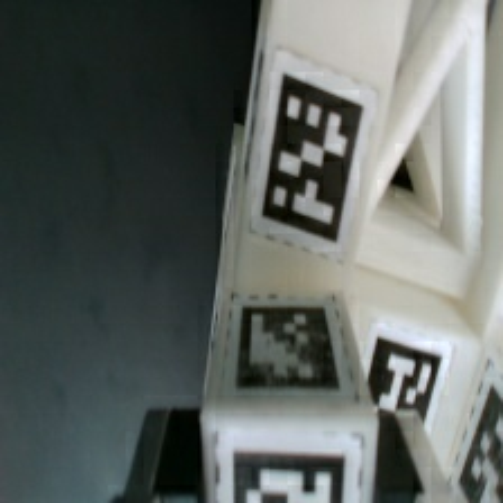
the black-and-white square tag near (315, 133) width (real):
27 mm
